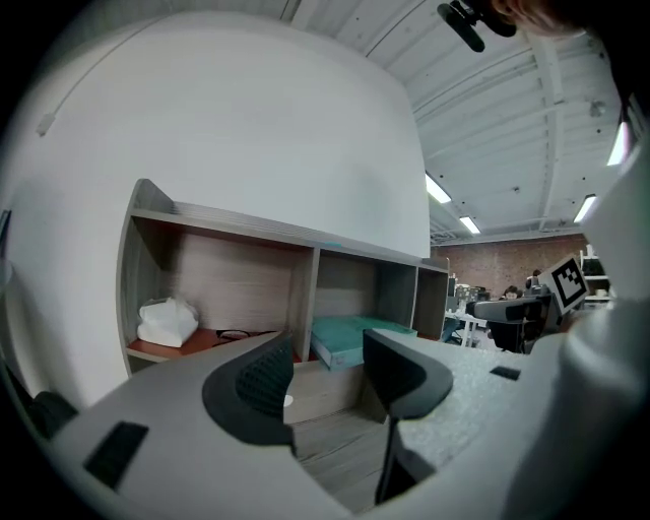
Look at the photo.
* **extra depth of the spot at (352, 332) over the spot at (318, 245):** 0.055 meters.
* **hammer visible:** No.
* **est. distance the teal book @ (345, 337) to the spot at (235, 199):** 0.383 meters.
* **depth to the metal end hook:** Can't see any metal end hook.
